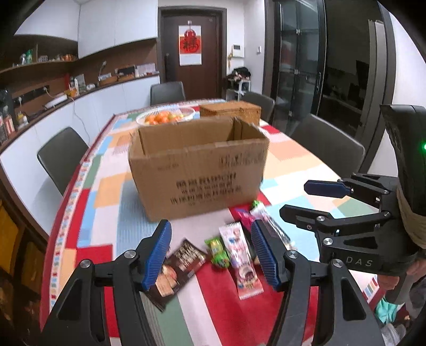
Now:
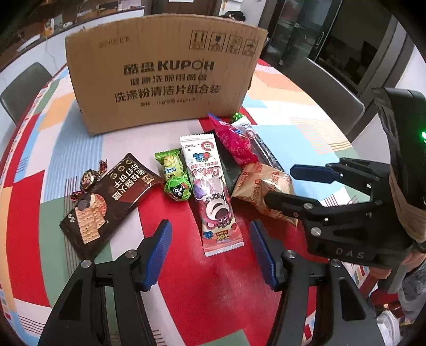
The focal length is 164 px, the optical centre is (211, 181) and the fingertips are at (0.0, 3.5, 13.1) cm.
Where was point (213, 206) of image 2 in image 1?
[243, 269]
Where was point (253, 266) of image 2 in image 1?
[270, 303]
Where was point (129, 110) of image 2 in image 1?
[181, 208]
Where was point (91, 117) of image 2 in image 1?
[152, 211]
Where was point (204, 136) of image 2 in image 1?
[234, 226]
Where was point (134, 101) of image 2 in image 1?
[185, 203]
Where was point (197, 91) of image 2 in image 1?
[226, 192]
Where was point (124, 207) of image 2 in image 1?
[188, 274]
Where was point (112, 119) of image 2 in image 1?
[168, 213]
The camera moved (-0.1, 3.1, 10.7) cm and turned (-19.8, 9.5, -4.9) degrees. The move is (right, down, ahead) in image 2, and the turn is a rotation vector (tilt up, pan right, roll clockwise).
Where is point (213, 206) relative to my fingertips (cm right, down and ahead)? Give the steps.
In image 1: (243, 269)
Lens distortion: too large to triangulate
Depth by eye ≈ 15.2 cm
Right of the camera = (x - centre x) × depth / focal length = (213 - 211) × 15.2 / 164 = 0.2 cm
Down from the camera = (y - centre y) × depth / focal length = (206 - 181) × 15.2 / 164 = 2.3 cm
From the fingertips = (right, down, depth) - fingertips = (0.2, 2.3, 15.2) - (0.0, 3.5, 13.1) = (0.2, -1.2, 2.1) cm
If I closed now, would that point be between the fingertips? no
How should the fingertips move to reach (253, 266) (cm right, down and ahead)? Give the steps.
In image 1: (270, 303)
Lens distortion: too large to triangulate
Depth by eye ≈ 14.2 cm
Right of the camera ≈ 4.2 cm
Down from the camera ≈ 8.4 cm
From the fingertips = (right, down, depth) - fingertips = (4.2, 8.4, 14.2) - (0.0, 3.5, 13.1) = (4.2, 4.9, 1.1) cm
If I closed now, would that point be between the fingertips? no
